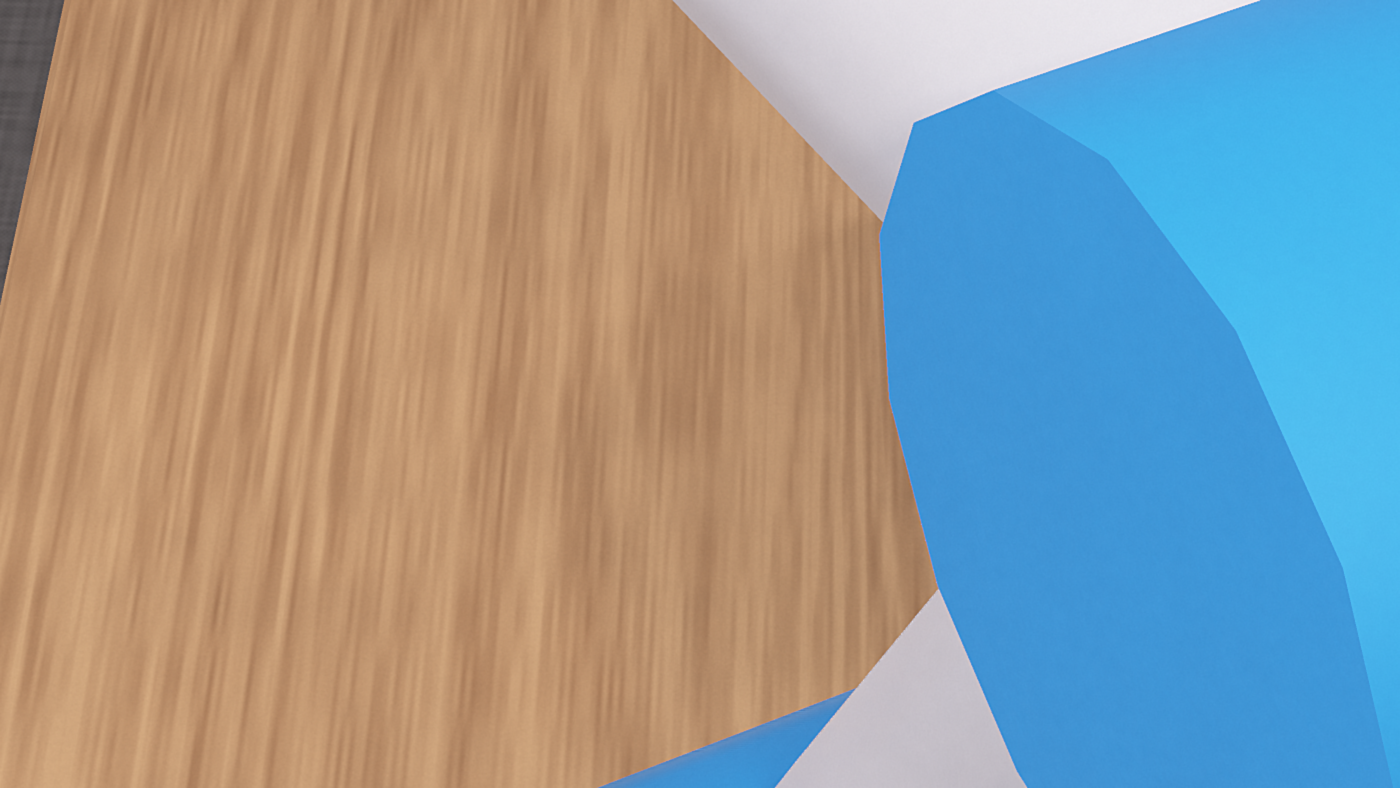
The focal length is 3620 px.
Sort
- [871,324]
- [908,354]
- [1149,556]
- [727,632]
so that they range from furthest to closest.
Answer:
[871,324] > [727,632] > [908,354] > [1149,556]

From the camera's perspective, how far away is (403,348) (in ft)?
2.32

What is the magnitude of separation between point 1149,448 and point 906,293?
1.38 inches

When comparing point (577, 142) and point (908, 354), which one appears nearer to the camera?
point (908, 354)

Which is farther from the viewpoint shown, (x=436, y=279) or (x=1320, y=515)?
(x=436, y=279)

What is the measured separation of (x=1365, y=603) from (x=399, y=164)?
1.791 feet

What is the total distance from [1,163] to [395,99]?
973 millimetres

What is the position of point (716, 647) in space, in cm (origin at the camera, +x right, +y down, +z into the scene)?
(0.3, 4.6, 66.2)

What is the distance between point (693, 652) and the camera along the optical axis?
2.170 feet

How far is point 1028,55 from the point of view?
0.26 m

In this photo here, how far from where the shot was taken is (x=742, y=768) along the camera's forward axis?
0.42 m

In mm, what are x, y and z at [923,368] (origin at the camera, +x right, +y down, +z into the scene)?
(16, -2, 258)

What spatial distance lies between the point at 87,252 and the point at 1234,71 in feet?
1.71

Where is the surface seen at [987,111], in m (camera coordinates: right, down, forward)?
(0.018, -0.018, 0.232)

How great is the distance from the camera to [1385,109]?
22.1 cm

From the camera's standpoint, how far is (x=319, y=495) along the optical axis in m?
0.68

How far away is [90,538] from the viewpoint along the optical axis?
2.221 ft

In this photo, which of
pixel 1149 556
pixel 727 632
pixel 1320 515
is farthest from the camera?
pixel 727 632

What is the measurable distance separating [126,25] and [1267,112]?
571 millimetres

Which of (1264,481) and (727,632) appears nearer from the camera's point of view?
(1264,481)

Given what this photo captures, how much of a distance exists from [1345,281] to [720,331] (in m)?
0.50

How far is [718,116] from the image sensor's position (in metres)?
0.75

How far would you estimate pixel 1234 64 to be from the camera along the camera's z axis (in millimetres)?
227
